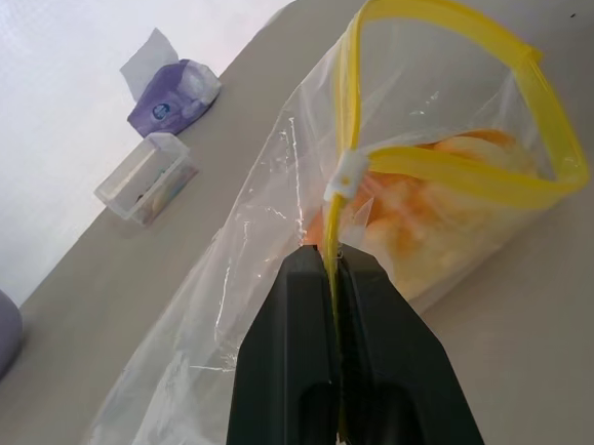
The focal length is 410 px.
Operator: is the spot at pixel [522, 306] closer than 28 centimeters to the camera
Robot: yes
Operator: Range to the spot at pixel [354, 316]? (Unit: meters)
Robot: 0.069 meters
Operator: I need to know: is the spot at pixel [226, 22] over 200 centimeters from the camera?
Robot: no
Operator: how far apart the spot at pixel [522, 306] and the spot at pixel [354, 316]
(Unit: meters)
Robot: 0.094 meters
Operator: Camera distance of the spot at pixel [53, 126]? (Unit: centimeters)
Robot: 70.1 centimeters
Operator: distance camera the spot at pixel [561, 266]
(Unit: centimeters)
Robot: 13.6 centimeters
